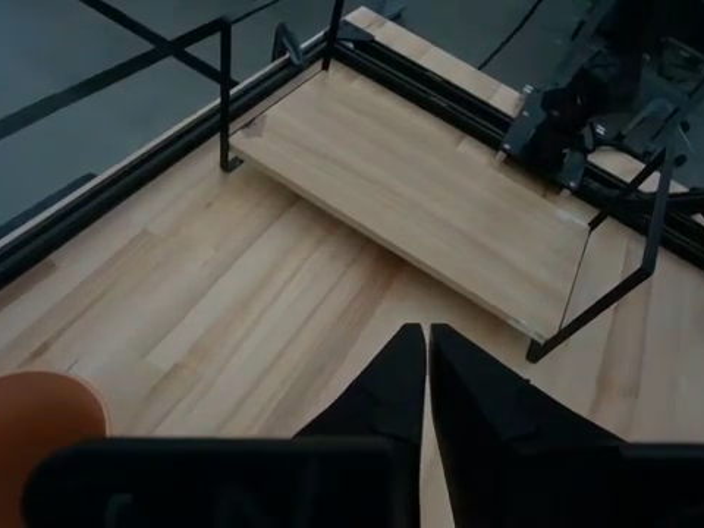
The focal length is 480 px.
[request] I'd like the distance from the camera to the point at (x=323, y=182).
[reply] 51.8 cm
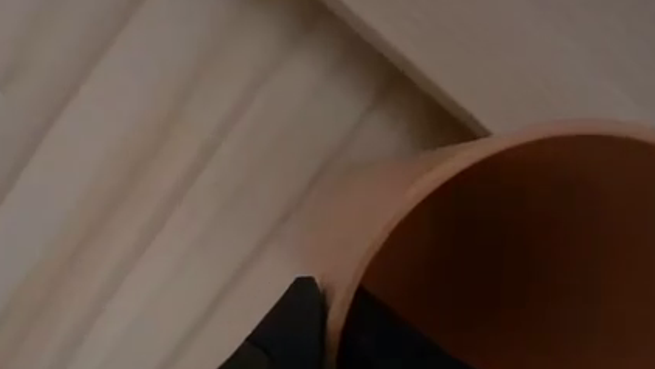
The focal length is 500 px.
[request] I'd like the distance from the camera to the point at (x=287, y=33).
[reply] 20.1 cm
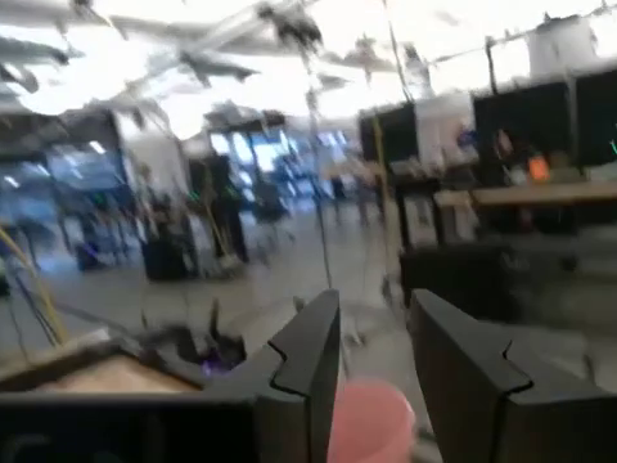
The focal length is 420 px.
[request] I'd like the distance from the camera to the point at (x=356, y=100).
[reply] 440.4 cm
